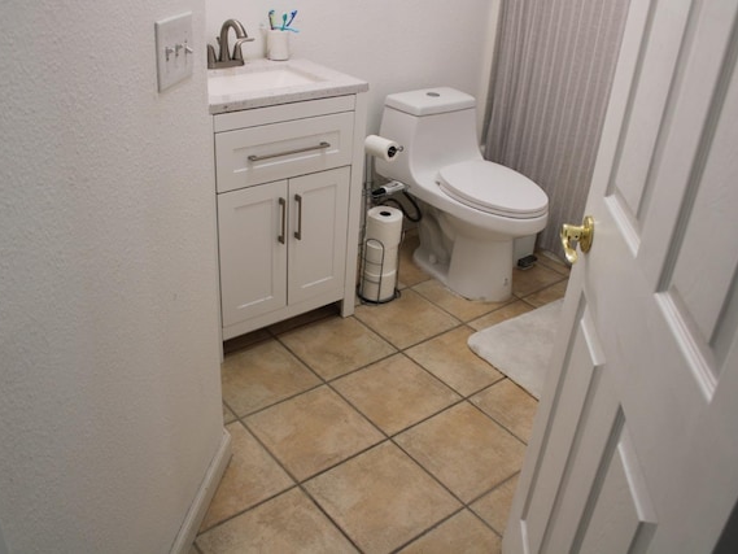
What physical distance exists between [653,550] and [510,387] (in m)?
1.45

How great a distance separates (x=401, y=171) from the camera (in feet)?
8.97

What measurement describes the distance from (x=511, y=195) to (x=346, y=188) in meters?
0.65

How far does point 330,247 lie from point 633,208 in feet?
4.82

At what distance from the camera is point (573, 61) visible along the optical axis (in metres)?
2.70

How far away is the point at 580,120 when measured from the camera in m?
2.74

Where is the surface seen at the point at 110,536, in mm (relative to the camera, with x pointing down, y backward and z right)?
(436, -1129, -433)

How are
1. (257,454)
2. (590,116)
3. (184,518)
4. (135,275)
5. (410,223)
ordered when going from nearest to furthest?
(135,275)
(184,518)
(257,454)
(590,116)
(410,223)

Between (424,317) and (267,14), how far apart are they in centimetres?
124

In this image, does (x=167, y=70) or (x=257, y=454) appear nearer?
(x=167, y=70)

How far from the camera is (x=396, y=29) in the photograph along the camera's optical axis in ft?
8.97

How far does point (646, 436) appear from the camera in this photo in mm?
854

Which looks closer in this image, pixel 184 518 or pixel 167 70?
pixel 167 70

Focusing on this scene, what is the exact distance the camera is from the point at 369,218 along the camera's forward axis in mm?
2582

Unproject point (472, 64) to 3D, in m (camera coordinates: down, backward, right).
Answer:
(-0.98, -3.09, 0.48)

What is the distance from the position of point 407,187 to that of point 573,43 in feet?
2.86

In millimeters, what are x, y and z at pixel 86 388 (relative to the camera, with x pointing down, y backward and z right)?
(161, -971, -409)

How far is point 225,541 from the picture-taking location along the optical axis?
1.63 m

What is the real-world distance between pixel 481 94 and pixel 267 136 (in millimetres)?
1491

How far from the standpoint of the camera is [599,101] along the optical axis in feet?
8.68

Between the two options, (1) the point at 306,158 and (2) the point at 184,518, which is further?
(1) the point at 306,158

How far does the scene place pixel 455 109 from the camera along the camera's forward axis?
276 cm

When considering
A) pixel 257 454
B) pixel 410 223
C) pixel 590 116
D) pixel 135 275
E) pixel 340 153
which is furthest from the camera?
pixel 410 223
